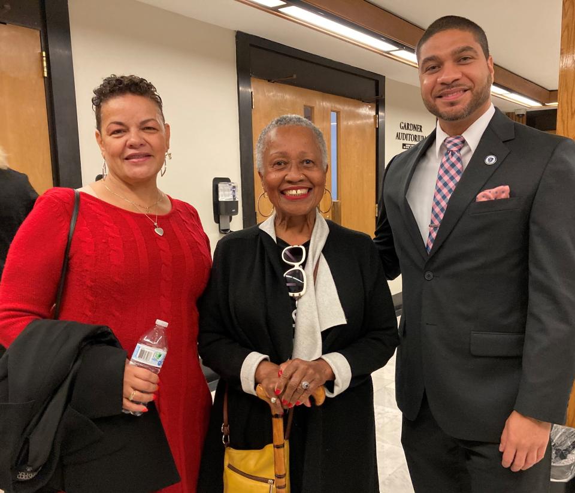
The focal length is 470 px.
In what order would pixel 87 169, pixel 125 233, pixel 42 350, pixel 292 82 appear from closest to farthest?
pixel 42 350
pixel 125 233
pixel 87 169
pixel 292 82

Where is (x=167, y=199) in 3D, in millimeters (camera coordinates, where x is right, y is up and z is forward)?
(-385, 150, 1506)

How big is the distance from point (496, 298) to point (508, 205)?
0.26 m

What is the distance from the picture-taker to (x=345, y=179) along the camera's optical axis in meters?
5.24

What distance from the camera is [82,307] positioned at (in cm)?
122

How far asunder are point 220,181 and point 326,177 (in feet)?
7.40

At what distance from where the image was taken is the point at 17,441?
1.03 meters

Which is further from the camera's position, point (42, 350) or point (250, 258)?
point (250, 258)

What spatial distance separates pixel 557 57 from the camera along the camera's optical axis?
5.57m

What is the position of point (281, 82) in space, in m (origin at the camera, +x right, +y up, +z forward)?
(-0.06, 1.48, 4.23)

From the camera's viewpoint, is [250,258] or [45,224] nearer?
[45,224]

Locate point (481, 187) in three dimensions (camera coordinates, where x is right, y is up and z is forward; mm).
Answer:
(545, 165, 1319)

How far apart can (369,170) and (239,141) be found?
2.21m

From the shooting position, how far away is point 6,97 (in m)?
2.57

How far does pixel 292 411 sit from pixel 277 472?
0.16 m

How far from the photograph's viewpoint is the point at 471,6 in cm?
390

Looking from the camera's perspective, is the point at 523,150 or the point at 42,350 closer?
the point at 42,350

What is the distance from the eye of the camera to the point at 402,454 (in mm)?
2748

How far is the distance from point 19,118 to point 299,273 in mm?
2125

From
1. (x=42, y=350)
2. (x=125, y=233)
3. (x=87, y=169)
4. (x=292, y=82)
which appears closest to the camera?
(x=42, y=350)

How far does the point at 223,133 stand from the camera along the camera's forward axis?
3.72 meters

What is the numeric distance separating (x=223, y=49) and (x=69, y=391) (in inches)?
126

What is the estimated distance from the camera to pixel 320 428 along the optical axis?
133cm
